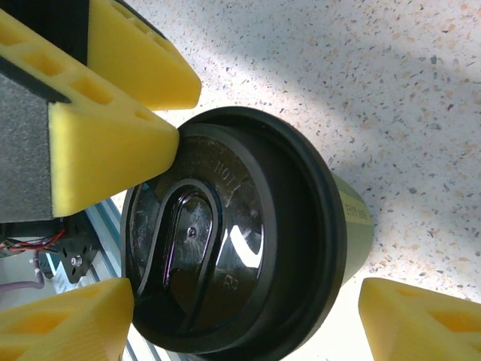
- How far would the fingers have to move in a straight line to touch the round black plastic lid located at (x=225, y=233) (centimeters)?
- Looks like 2.4 centimetres.
